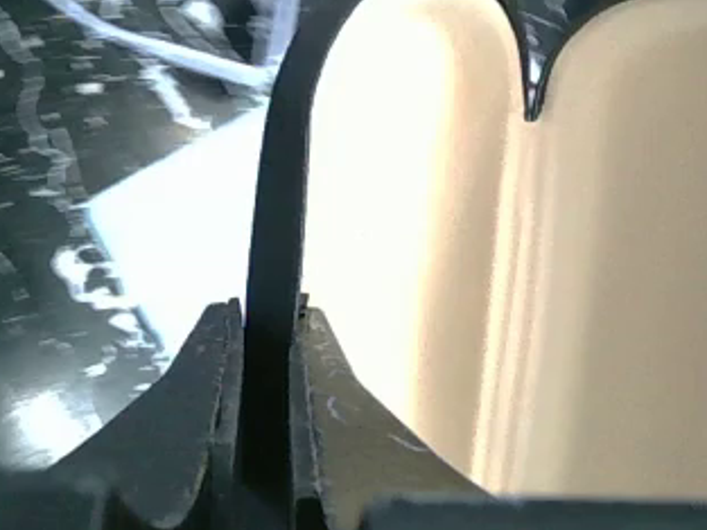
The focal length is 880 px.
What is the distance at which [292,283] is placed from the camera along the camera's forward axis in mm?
123

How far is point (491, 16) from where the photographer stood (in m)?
0.149

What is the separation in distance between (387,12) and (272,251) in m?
0.042

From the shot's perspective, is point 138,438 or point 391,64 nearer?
point 138,438

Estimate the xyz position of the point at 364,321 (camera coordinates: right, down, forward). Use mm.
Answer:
(2, 10, 157)

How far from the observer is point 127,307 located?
0.429 m

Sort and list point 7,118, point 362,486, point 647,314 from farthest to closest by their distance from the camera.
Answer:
point 7,118 > point 647,314 > point 362,486

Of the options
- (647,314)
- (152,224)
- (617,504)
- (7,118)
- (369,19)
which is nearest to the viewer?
(617,504)

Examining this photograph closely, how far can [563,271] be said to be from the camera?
16.8 cm

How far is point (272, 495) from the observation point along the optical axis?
0.119m

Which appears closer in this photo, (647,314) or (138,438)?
(138,438)

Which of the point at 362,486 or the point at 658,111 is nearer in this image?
the point at 362,486

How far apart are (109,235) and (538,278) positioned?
0.302 metres

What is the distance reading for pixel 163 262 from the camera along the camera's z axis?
443 millimetres

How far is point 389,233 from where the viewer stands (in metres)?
0.155

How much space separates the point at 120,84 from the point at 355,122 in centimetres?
33.0

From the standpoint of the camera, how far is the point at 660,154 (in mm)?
155

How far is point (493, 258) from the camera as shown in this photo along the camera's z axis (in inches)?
6.67

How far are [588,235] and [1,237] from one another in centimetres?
31.3

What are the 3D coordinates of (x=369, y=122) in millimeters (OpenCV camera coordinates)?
(2, -23, 143)

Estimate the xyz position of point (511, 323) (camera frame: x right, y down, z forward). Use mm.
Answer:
(30, 11, 172)

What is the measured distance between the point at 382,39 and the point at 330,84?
15mm

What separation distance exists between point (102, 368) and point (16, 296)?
54mm
